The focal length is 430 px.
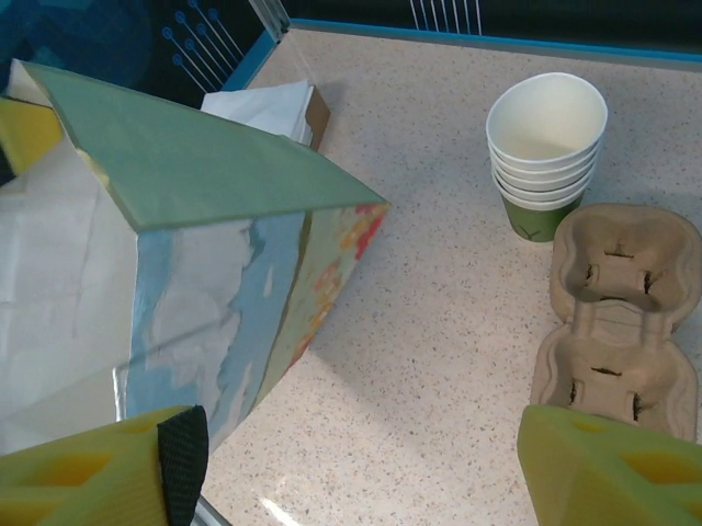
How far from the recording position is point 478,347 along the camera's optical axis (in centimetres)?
45.2

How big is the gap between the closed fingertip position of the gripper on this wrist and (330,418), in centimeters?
40.9

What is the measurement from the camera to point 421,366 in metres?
0.465

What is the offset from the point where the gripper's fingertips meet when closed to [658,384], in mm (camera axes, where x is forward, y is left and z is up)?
(231, -232, -54)

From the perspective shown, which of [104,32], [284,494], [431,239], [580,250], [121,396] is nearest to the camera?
[121,396]

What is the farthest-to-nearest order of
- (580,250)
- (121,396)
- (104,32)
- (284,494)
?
(104,32)
(284,494)
(580,250)
(121,396)

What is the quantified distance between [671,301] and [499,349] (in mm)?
158

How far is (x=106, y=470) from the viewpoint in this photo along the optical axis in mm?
64

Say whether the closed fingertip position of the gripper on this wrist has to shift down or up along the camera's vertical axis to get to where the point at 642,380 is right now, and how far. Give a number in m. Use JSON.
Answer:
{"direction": "down", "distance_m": 0.056}

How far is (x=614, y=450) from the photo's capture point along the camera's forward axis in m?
0.068

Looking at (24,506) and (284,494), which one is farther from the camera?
(284,494)

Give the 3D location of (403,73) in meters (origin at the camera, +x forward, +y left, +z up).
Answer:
(0.660, -0.078, 0.299)

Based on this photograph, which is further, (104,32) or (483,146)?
(104,32)

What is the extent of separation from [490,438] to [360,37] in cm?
65.7

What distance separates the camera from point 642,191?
45.6 centimetres

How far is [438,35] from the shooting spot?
0.672 meters

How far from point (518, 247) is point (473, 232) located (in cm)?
5.4

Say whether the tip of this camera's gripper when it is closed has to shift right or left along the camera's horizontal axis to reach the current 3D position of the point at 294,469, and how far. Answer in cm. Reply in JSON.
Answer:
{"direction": "left", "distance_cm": 6.5}

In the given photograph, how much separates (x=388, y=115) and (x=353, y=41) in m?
0.203

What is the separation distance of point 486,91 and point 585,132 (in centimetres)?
28.5

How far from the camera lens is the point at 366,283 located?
53.2 centimetres

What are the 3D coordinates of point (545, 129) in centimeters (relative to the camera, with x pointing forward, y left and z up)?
(35.6, -16.1, 11.5)

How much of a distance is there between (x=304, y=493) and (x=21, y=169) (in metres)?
0.398

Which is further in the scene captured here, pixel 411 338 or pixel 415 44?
pixel 415 44

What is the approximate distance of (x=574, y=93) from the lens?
0.341 m

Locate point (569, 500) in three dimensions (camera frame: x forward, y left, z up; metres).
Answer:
(0.072, -0.037, -0.039)

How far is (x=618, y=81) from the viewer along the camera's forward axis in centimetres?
52.0
